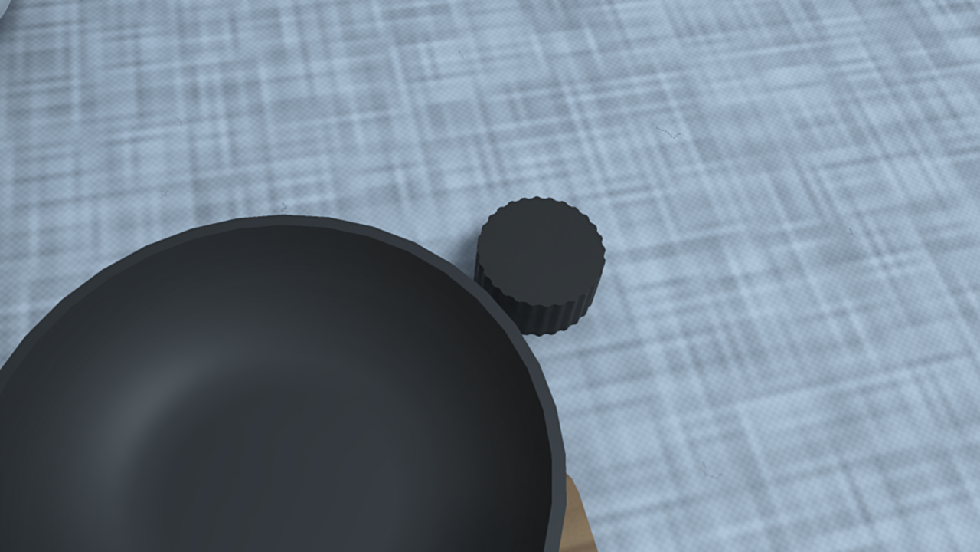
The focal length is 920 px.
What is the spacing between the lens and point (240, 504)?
0.21m

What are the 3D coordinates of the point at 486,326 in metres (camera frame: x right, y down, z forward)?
(-0.001, 0.012, 0.213)

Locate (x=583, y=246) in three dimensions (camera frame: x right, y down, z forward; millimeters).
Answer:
(24, -8, 238)

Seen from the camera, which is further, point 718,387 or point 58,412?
point 718,387

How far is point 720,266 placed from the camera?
0.844ft

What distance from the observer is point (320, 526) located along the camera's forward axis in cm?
20.7

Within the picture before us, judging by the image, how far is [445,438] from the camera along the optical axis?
21.7 cm

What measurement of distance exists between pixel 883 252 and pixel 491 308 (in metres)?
0.12

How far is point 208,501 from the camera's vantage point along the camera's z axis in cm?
20.8

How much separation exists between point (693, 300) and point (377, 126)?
0.343ft

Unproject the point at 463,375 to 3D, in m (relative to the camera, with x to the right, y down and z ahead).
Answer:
(-0.006, 0.023, 0.218)

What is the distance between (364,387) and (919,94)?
0.20 meters

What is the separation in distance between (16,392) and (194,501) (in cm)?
4.5

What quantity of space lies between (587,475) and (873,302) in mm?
97

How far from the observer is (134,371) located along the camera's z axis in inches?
8.49

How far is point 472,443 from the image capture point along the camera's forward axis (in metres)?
0.21

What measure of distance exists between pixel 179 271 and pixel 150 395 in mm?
30

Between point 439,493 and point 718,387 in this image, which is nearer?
point 439,493

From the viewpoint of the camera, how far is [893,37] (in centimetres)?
30.8

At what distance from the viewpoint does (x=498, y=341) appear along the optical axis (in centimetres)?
21.2
